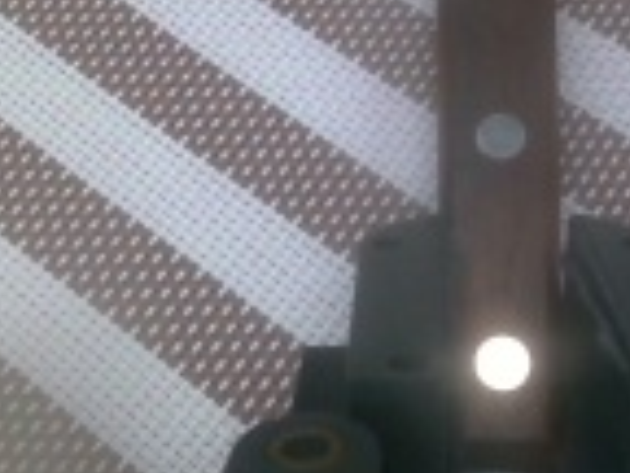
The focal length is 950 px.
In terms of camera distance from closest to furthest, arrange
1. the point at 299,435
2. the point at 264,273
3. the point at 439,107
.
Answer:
1. the point at 299,435
2. the point at 439,107
3. the point at 264,273

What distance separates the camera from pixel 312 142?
4.80 inches

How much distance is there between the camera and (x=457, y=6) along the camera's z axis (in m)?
0.098

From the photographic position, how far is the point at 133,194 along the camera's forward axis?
123mm

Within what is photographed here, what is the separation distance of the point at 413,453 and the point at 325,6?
74 millimetres

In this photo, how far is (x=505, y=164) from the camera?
0.091 meters

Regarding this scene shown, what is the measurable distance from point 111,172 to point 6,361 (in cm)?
2.6

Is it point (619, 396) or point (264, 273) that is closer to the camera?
point (619, 396)

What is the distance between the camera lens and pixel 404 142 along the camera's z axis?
0.396 ft

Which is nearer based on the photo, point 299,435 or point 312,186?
point 299,435

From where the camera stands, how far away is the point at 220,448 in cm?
11.0

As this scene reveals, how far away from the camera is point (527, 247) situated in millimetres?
87

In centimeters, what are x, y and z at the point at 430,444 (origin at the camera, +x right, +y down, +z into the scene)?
(0.9, 1.6, 7.2)

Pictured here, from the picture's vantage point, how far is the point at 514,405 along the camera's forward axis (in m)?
0.083

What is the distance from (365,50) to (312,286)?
0.033 m

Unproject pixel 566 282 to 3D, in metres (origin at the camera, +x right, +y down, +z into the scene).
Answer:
(0.024, 0.004, 0.087)

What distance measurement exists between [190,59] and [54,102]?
1.8cm

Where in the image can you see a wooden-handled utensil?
(496, 129)
